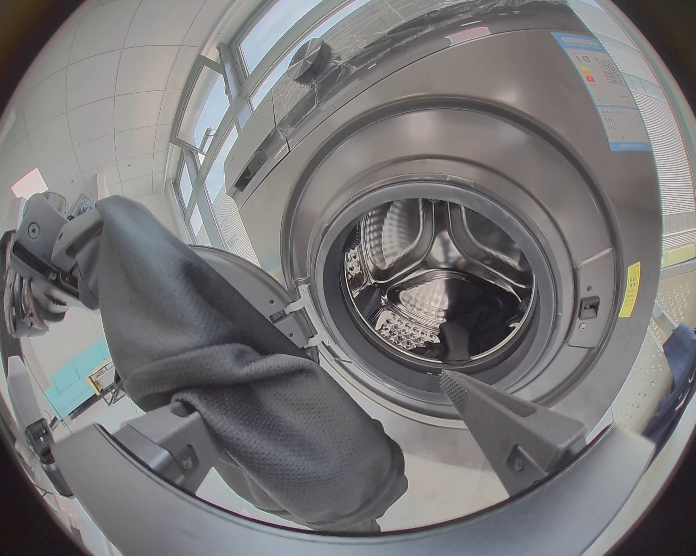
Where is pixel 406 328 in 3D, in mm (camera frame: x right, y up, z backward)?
(169, -148, -522)

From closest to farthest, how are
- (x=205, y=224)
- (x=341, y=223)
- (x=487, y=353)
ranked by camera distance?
(x=341, y=223) → (x=487, y=353) → (x=205, y=224)

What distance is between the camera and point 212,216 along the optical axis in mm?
2121

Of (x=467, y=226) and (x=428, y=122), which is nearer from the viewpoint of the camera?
(x=428, y=122)

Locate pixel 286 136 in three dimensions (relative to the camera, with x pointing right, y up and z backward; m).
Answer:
(-0.079, 0.180, -0.198)

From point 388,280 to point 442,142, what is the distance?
461mm

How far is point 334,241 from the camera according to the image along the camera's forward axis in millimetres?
243

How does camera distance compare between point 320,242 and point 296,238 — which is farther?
point 296,238

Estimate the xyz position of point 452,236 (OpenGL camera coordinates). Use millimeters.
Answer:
(240, 94, -396)

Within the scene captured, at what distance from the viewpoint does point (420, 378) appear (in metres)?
0.294

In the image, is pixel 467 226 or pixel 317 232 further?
pixel 467 226

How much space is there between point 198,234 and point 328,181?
373.0cm

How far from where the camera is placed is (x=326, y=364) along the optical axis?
1.231ft

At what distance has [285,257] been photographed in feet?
1.040

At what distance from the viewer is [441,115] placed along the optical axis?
0.380 feet

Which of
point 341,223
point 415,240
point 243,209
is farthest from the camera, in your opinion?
point 415,240

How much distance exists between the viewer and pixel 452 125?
0.116m

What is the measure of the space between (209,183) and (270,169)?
2.594 metres

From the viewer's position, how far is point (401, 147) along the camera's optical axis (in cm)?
15.0

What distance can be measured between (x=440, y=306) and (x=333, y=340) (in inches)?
13.21

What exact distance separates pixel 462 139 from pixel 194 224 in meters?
3.984

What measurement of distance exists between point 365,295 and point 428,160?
0.420 meters

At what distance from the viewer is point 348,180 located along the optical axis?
0.647 ft
